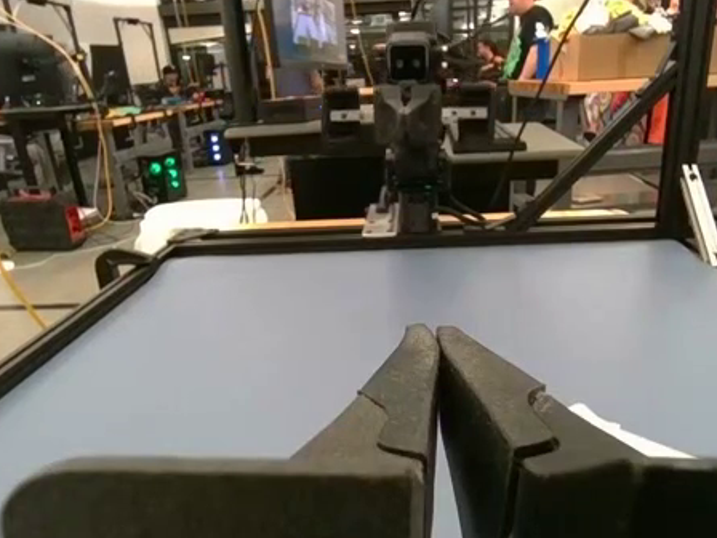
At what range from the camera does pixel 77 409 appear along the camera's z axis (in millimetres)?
446

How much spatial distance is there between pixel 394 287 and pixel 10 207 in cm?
403.4

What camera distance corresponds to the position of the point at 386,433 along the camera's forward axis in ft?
0.207

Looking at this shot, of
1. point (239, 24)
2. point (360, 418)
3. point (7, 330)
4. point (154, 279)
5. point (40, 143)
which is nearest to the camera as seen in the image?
point (360, 418)

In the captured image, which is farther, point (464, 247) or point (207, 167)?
point (207, 167)

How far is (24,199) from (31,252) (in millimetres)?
384

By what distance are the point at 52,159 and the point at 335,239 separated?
4.108 meters

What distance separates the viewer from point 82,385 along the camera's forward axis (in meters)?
0.483

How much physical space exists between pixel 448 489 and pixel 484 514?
0.265 meters

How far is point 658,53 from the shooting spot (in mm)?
1950

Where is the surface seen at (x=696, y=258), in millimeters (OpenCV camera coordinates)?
(435, -13, 635)

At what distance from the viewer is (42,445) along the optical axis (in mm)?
403

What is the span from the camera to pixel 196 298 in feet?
2.137

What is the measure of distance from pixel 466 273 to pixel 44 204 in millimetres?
3917

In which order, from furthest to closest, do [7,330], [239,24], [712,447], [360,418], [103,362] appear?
[7,330]
[239,24]
[103,362]
[712,447]
[360,418]

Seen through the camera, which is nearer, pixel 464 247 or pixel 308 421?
pixel 308 421

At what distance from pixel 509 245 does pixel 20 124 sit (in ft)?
13.438

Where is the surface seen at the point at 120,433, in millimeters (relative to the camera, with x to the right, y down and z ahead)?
(-182, 126, 408)

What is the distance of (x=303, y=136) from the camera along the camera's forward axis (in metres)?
1.137

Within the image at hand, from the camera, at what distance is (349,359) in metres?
0.479

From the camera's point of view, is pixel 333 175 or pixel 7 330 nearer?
pixel 333 175

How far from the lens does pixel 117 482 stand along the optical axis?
0.035 metres

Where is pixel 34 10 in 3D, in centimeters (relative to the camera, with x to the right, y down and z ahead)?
(-248.1, -198.6, 410.4)
